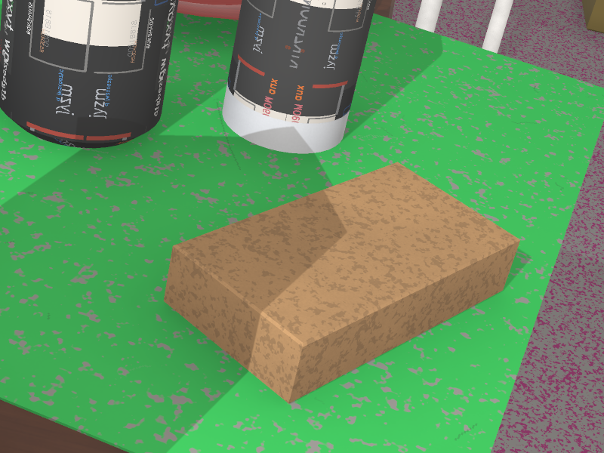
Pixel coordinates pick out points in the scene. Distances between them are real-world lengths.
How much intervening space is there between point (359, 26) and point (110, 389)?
0.660ft

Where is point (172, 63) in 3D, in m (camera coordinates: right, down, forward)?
(-0.061, -0.077, 0.582)

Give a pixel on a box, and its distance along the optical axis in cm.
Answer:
(337, 276), 41.7 cm

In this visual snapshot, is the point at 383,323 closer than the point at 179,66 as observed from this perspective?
Yes

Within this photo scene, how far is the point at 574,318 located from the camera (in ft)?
5.459

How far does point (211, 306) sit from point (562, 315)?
1.316m

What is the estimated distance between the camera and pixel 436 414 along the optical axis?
406 mm

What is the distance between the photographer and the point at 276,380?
39.6 cm

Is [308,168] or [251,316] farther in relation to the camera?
[308,168]

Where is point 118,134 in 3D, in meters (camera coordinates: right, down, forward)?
(-0.074, -0.037, 0.499)

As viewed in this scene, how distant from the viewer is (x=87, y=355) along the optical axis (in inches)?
15.63

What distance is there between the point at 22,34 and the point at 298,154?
0.419 feet

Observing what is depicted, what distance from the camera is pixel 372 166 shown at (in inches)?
21.15

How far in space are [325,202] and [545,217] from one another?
12.0 centimetres

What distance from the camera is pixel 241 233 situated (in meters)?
0.428

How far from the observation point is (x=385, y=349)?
42.6cm

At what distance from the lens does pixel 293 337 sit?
38.5cm

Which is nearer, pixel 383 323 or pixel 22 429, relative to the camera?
pixel 22 429
